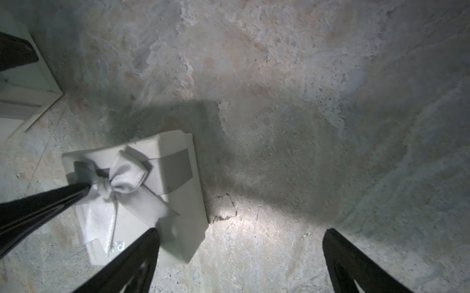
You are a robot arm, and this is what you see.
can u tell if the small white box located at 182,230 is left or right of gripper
Left, judging by the image.
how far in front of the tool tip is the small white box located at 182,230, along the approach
About 6 mm.
